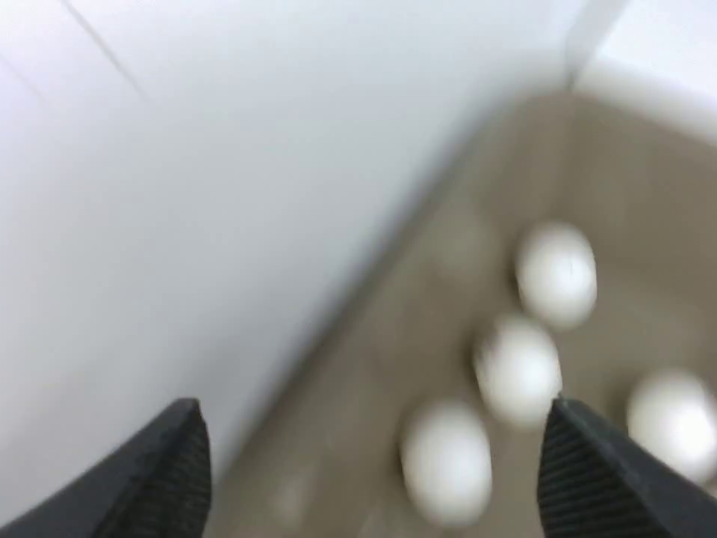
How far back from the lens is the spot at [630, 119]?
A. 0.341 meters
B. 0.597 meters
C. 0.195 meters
A
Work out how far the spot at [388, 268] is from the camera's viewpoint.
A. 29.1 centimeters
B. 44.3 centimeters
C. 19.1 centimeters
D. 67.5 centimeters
A
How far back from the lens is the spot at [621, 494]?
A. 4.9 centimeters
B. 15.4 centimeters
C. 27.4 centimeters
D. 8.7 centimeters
D
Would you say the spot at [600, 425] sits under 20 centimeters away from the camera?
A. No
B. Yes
B
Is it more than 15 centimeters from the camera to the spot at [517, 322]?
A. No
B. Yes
B
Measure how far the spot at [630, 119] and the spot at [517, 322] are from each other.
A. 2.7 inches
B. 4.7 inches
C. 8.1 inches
B
